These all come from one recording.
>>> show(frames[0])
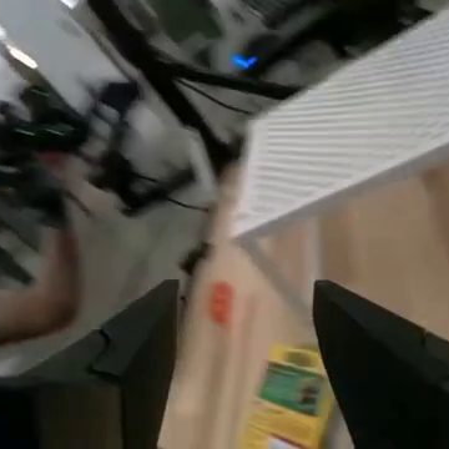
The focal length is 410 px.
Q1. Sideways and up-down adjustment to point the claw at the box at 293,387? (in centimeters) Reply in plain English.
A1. Needs 6.3 centimeters to the right and 19.9 centimeters down to point at the box at 293,387.

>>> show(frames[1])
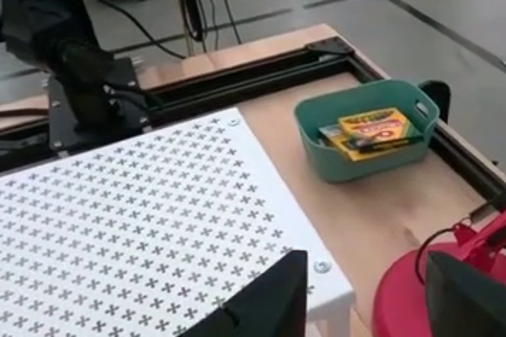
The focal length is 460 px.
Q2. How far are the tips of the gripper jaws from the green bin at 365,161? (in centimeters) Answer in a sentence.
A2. I'd put it at 40.7 centimeters.

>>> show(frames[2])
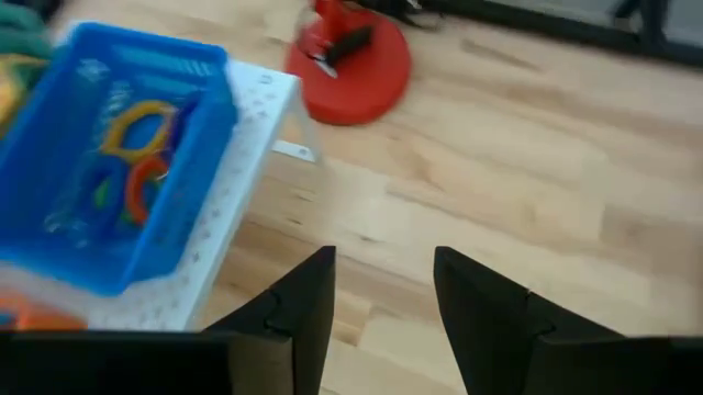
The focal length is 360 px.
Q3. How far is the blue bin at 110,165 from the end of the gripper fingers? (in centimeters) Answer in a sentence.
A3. Distance is 23.9 centimeters.

